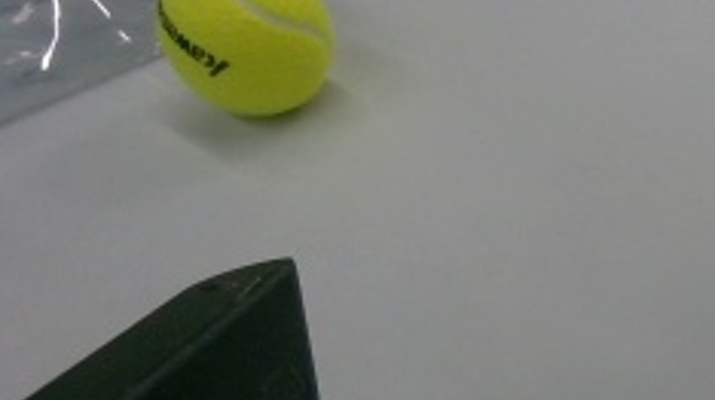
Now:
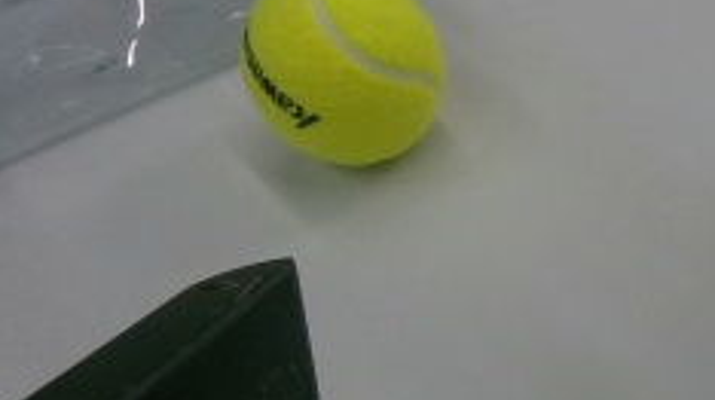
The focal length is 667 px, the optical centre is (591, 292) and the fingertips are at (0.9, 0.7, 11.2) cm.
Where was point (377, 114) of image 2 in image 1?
[277, 58]
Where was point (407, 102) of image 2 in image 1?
[303, 49]
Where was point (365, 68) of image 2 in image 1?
[262, 19]
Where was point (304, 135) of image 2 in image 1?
[216, 83]
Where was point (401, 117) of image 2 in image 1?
[299, 62]
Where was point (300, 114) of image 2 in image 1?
[212, 62]
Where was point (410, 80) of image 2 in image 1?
[303, 31]
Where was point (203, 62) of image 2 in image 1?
[122, 61]
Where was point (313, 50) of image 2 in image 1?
[217, 6]
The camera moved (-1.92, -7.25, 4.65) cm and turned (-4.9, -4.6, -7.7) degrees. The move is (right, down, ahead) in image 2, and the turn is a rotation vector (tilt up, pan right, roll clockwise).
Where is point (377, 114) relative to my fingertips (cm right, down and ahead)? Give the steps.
In image 1: (277, 58)
Lens distortion: small
Corrected for the turn = (277, 58) rotated by (4.9, 4.6, 7.7) degrees = (368, -36)
Parallax in y = -36 - 114 = -150 px
Pixels from centre = -36 - 292 = -328 px
Depth = (focal length × move down - pixels from centre × move ahead) / parallax = (667 × (-7.25) - (-328) × 4.65) / (-150) = (-4835.75 - (-1525.2)) / (-150) = -3310.55 / (-150) = 22.1 cm
Right of the camera = (x - centre x) × depth / focal length = (377 - 591) × 22.1 / 667 = -7.1 cm
Down from the camera = (y - centre y) × depth / focal length = (114 - 292) × 22.1 / 667 = -5.9 cm
From the fingertips = (right, down, depth) - fingertips = (-7.1, -5.9, 22.1) - (0.9, 0.7, 11.2) = (-8.0, -6.6, 10.9) cm
Is that point where the fingertips would close? no
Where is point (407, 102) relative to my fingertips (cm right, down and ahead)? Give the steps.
In image 1: (303, 49)
Lens distortion: small
Corrected for the turn = (303, 49) rotated by (4.9, 4.6, 7.7) degrees = (394, -43)
Parallax in y = -43 - 102 = -145 px
Pixels from centre = -43 - 292 = -335 px
Depth = (focal length × move down - pixels from centre × move ahead) / parallax = (667 × (-7.25) - (-335) × 4.65) / (-145) = (-4835.75 - (-1557.75)) / (-145) = -3278 / (-145) = 22.6 cm
Right of the camera = (x - centre x) × depth / focal length = (407 - 591) × 22.6 / 667 = -6.2 cm
Down from the camera = (y - centre y) × depth / focal length = (102 - 292) × 22.6 / 667 = -6.4 cm
From the fingertips = (right, down, depth) - fingertips = (-6.2, -6.4, 22.6) - (0.9, 0.7, 11.2) = (-7.1, -7.1, 11.4) cm
Is that point where the fingertips would close? no
